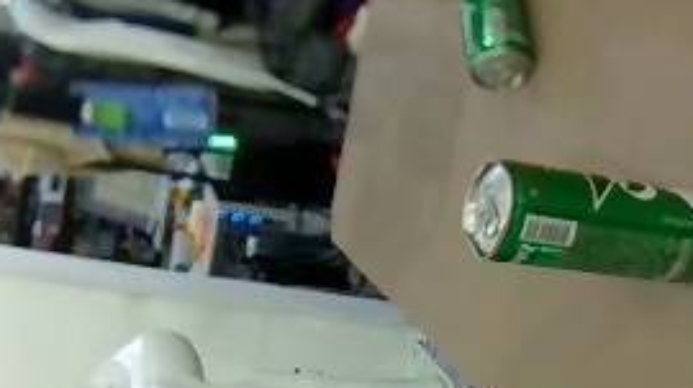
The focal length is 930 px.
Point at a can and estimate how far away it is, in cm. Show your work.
Position in the image: (527, 214)
Opposite edges: (582, 269), (594, 174)
Span in pixels = √((594 - 582)² + (269 - 174)²) = 96 px
Actual span ≈ 4.8 cm
Depth = focal length · actual span / span in pixels = 930 · 4.8 / 96 = 46.5 cm
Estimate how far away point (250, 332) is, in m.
1.894
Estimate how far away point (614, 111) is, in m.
0.571
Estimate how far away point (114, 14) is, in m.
2.094
